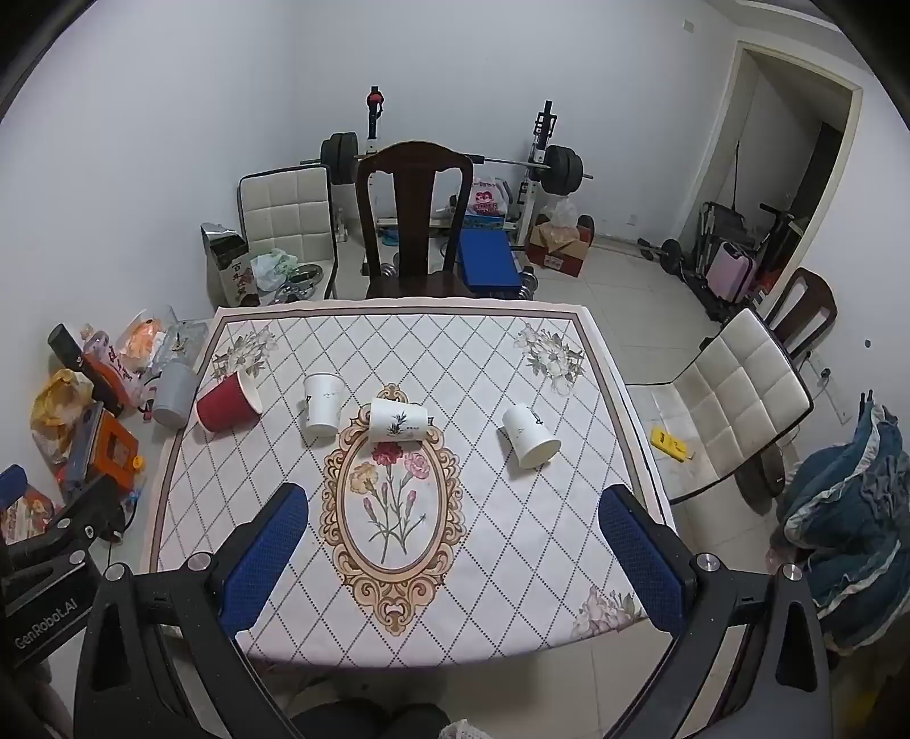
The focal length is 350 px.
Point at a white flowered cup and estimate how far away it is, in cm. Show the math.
Location: (323, 388)
Edge pixels: (323, 373), (323, 436)
Size in the image = 436 - 373 = 63 px
Actual size: about 10.3 cm
Depth = focal length * actual size / size in the image = 350 * 10.3 / 63 = 57.2 cm
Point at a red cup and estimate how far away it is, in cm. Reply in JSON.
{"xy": [232, 403], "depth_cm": 50.7}
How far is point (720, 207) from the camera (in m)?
2.053
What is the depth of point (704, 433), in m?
0.957
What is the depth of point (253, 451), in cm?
53.2
